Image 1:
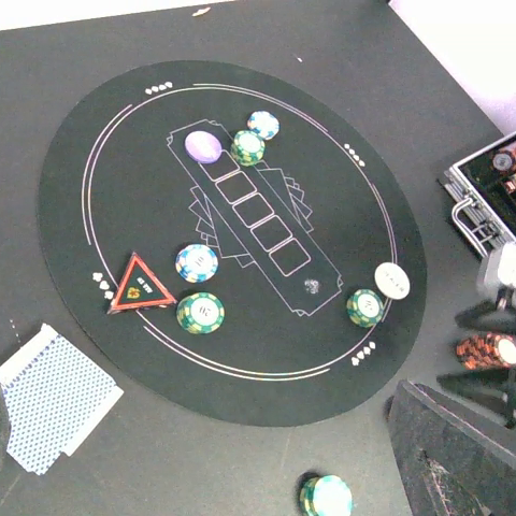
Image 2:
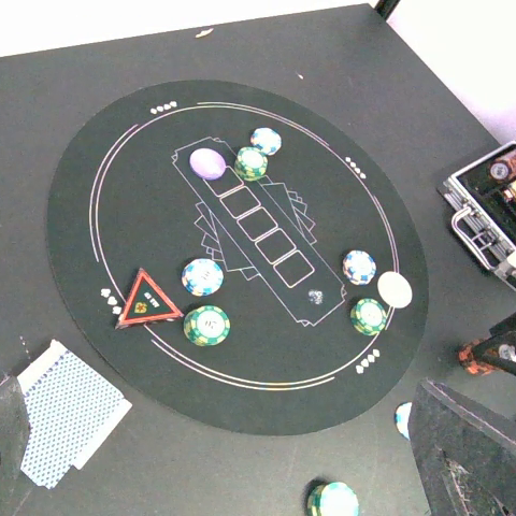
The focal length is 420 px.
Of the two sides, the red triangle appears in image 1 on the left.
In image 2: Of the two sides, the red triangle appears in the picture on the left.
